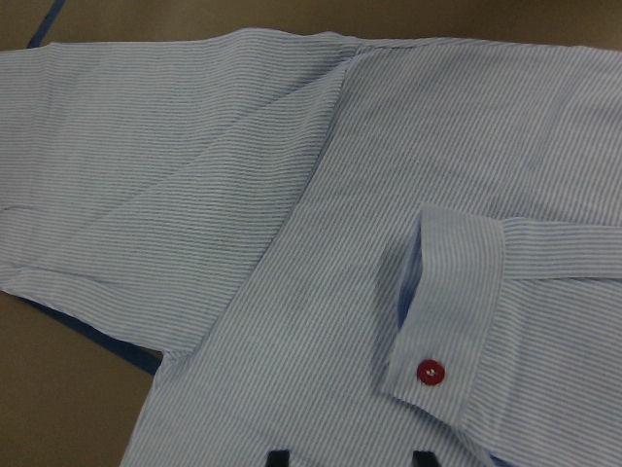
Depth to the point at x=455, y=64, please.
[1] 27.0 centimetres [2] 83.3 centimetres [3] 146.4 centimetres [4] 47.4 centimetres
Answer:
[1]
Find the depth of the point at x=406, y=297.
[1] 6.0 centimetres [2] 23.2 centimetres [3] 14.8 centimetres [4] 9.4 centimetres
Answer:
[2]
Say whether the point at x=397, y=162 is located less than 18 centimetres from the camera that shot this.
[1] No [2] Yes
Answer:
[1]
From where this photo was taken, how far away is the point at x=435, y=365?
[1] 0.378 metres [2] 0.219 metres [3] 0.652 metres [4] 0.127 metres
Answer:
[2]
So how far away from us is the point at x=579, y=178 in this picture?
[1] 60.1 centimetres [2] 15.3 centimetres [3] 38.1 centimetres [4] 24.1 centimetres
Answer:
[4]
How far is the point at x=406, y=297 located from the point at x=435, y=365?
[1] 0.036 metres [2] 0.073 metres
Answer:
[1]
